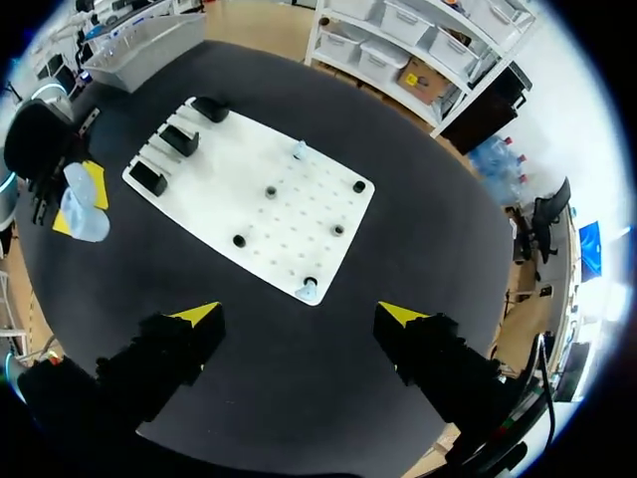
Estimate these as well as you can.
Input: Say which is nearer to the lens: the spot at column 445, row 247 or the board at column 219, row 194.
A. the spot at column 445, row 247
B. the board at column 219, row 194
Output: B.
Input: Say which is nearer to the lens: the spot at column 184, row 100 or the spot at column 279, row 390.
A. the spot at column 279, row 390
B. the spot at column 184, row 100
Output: A.
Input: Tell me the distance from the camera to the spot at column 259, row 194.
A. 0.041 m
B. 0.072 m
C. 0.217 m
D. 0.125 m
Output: C.
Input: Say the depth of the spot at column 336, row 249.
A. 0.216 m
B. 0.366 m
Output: A.
